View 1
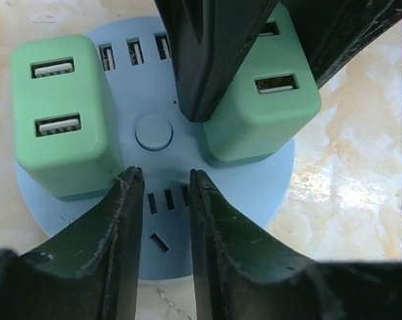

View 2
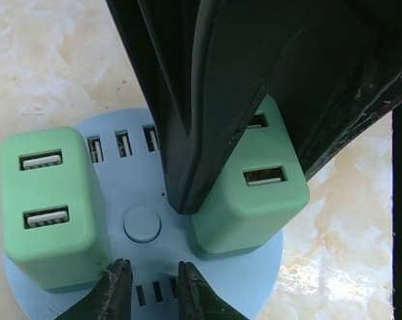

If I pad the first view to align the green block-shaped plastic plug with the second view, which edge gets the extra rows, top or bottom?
top
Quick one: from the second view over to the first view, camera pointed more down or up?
down
